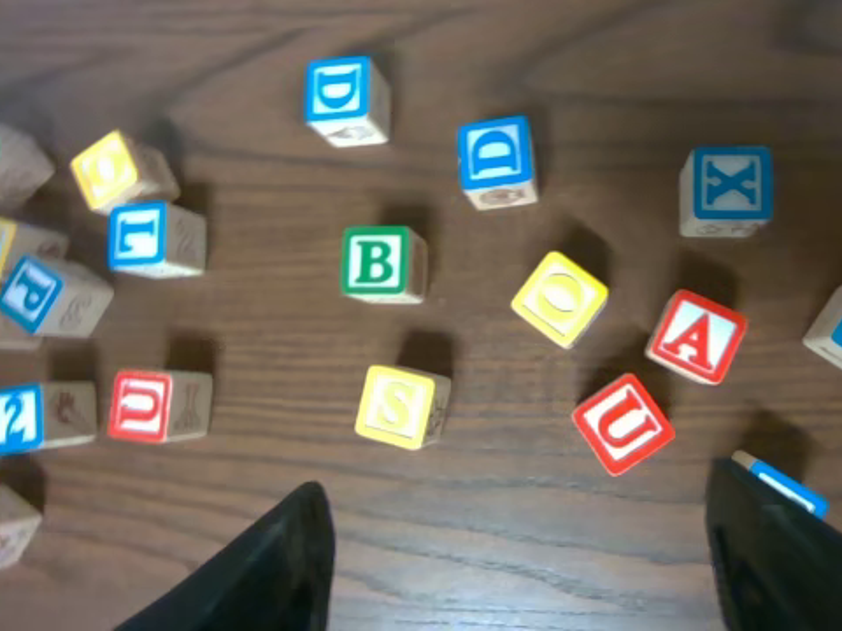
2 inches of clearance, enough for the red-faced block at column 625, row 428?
yes
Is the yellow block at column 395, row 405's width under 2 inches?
yes
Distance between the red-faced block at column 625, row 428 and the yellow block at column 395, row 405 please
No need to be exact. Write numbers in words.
four inches
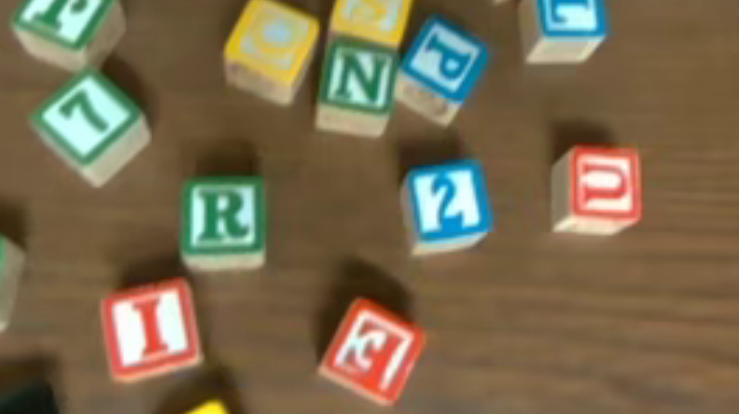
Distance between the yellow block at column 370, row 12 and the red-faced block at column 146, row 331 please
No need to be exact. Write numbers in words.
six inches
